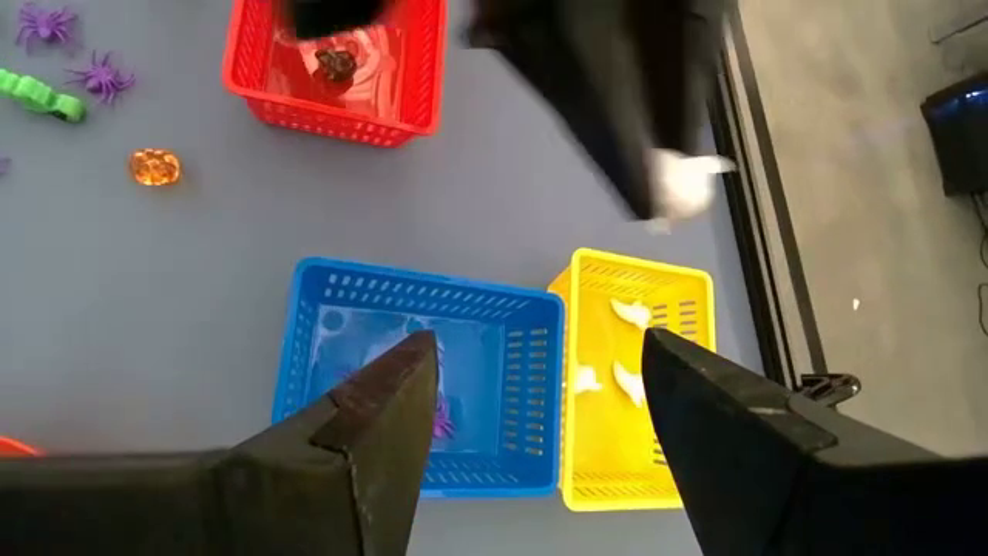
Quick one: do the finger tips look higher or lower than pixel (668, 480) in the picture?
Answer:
Higher.
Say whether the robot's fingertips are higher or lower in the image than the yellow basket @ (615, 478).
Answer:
Higher.
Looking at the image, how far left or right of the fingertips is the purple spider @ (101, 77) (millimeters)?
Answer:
228 mm to the left.
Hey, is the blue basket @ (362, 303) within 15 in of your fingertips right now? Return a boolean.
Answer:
True
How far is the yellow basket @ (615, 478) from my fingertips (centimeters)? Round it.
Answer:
27 cm.
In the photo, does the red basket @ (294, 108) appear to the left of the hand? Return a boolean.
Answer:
True
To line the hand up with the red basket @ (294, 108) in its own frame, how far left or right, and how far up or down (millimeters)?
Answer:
118 mm to the left, 45 mm up.
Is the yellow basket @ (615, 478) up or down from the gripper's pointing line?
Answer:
Down.
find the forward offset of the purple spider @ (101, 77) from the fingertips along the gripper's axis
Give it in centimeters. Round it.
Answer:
20 cm.
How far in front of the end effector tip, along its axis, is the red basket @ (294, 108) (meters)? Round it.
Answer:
0.19 m.
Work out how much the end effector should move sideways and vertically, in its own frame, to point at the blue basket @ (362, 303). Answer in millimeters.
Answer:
88 mm to the left, 66 mm down.
